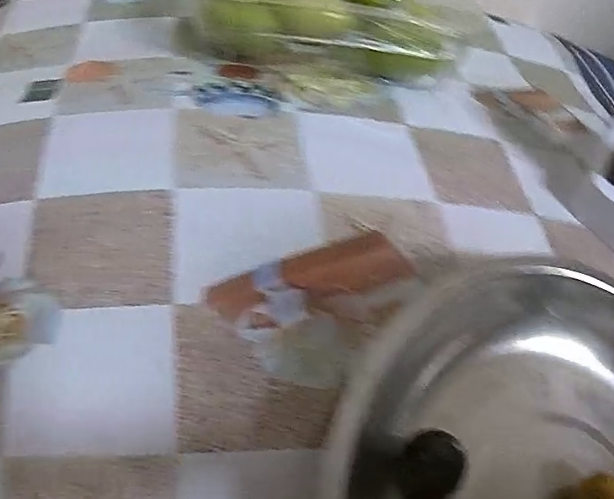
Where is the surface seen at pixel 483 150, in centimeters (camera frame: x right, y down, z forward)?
(11.0, -6.5, 30.7)

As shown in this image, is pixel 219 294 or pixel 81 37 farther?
pixel 81 37

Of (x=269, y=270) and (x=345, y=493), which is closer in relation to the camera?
(x=345, y=493)

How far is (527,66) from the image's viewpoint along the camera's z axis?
15.82 inches

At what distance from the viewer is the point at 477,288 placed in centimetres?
20.1

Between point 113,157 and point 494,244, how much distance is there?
0.20 meters

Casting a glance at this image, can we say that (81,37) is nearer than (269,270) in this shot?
No

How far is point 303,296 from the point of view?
21.6 centimetres

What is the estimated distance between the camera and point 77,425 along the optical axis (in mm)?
167

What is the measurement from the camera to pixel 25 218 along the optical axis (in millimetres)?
217

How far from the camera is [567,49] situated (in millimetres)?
450

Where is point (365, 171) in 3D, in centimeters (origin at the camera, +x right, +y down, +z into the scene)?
(3.1, -4.1, 27.0)

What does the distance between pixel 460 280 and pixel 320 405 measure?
7.3 cm

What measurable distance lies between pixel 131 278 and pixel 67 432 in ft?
0.23

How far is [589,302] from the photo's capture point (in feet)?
0.72

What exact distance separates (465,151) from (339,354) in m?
0.17

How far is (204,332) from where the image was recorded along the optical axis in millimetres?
198

